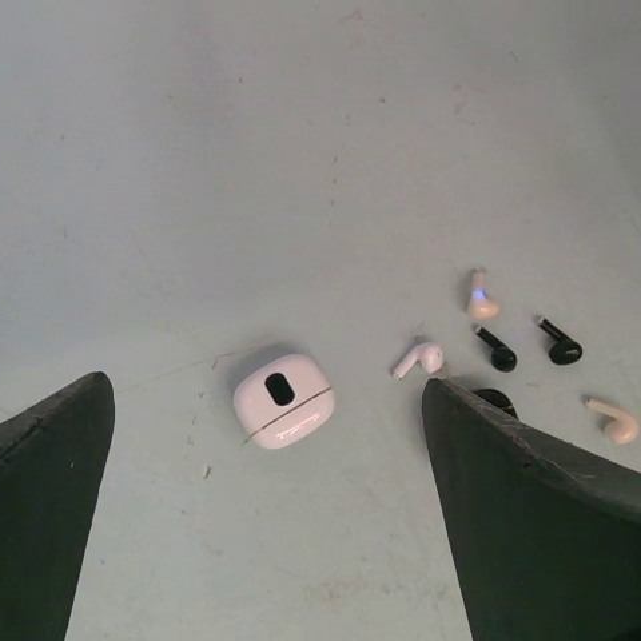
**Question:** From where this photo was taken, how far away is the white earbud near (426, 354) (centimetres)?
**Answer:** About 33.8 centimetres.

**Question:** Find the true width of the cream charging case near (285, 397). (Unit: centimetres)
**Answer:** About 5.3 centimetres.

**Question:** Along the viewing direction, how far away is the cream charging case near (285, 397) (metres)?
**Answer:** About 0.316 metres.

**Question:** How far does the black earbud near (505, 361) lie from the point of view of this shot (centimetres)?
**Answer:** About 34.0 centimetres.

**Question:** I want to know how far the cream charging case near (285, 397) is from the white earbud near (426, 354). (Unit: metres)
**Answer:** About 0.090 metres.

